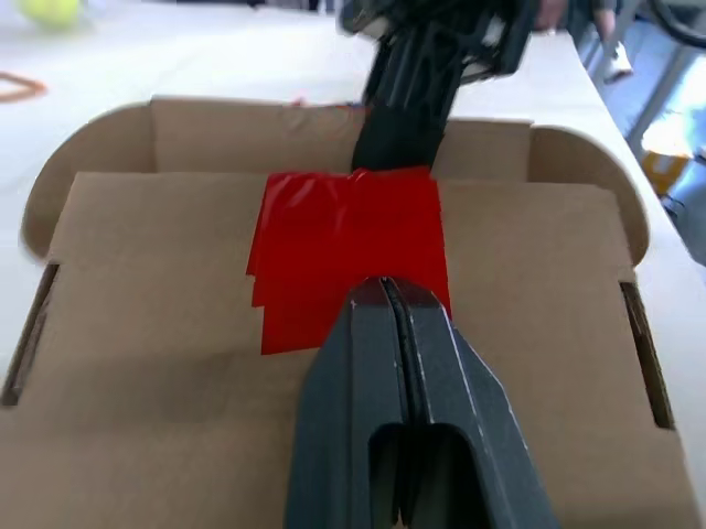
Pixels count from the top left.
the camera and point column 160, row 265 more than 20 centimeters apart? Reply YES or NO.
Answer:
NO
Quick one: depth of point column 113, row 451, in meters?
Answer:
~0.083 meters
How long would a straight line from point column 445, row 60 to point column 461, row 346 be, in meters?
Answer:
~0.107 meters
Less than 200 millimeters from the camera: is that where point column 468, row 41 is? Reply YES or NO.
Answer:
YES
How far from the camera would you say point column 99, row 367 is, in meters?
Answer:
~0.092 meters
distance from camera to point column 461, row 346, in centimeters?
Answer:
~6.9 centimeters
